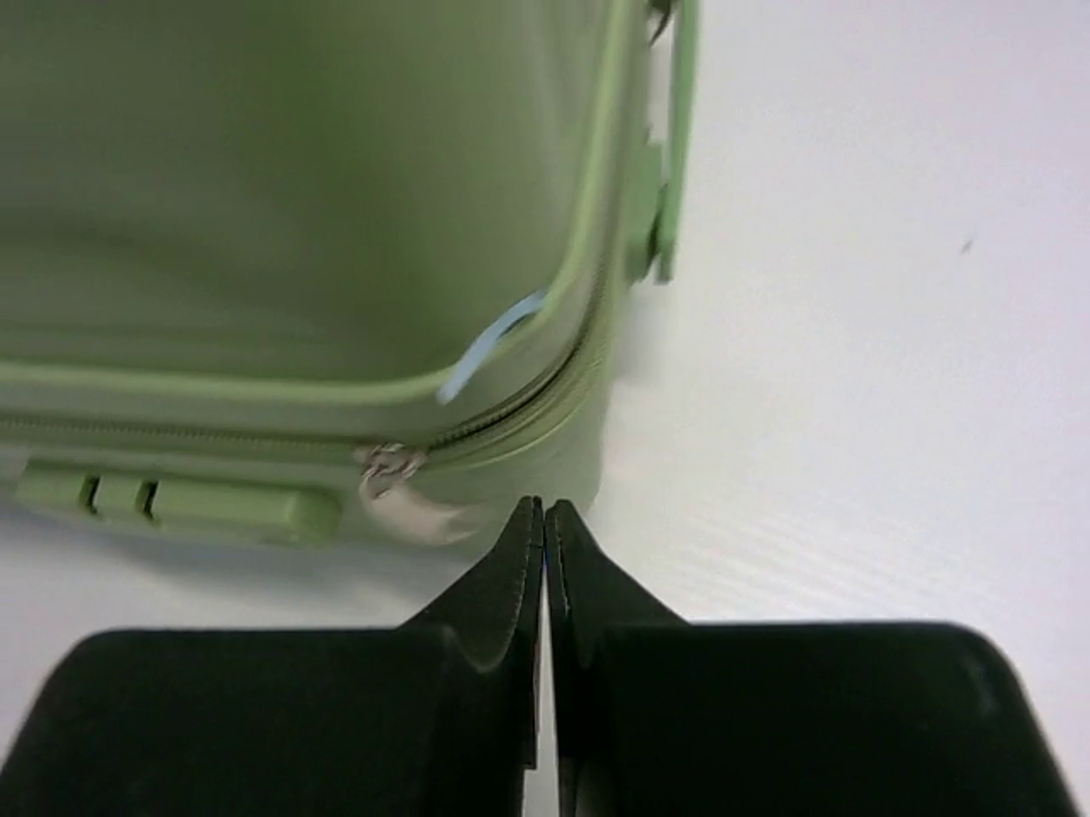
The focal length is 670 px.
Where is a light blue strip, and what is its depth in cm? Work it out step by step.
Location: (491, 341)
Edge pixels: (436, 398), (539, 291)
Size in the image = √((539 − 436)² + (398 − 291)²) = 149 px
Real size ≈ 3.0 cm
Depth = focal length × real size ÷ size in the image = 670 × 3.0 ÷ 149 = 13.5 cm
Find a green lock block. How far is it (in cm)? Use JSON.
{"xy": [172, 501], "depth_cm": 18.0}
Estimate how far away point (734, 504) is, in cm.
25.5
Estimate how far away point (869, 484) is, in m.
0.254
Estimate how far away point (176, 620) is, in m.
0.249
